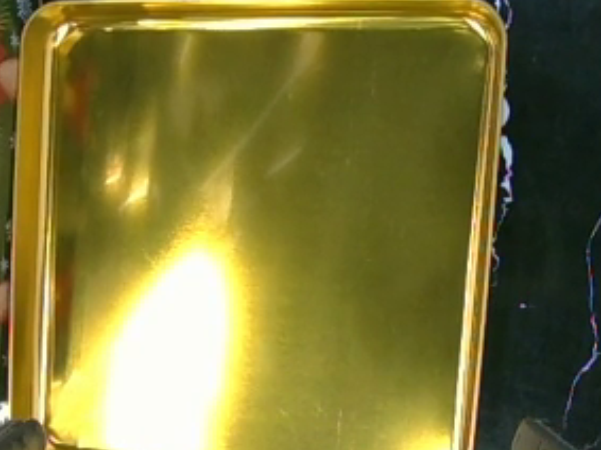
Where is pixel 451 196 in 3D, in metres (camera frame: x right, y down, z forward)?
(0.051, -0.009, 0.287)

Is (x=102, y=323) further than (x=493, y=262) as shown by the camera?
Yes

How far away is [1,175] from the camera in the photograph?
30.1cm

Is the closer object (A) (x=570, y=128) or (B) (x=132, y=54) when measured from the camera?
(A) (x=570, y=128)

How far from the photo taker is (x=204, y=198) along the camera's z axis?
309mm

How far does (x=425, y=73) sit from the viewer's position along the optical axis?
29.1 centimetres

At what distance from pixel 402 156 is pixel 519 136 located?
39mm

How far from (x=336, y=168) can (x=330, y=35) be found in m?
0.046

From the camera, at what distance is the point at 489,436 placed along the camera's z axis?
0.930 feet

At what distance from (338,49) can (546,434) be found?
19.3 centimetres

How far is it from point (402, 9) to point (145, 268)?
0.130 meters

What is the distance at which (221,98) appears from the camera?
30.9cm

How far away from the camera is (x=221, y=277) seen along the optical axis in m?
0.307

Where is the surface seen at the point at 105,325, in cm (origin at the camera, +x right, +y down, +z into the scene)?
(-7.5, 3.9, 31.7)

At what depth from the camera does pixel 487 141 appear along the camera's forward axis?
284 millimetres

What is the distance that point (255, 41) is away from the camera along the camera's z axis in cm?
30.6

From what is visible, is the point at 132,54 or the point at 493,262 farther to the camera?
the point at 132,54

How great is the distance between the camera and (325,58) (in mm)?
299

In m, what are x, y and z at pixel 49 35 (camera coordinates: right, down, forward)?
(-0.093, -0.069, 0.315)

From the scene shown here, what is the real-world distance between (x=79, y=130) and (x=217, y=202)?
2.42 inches

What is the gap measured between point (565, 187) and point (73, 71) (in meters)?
0.184
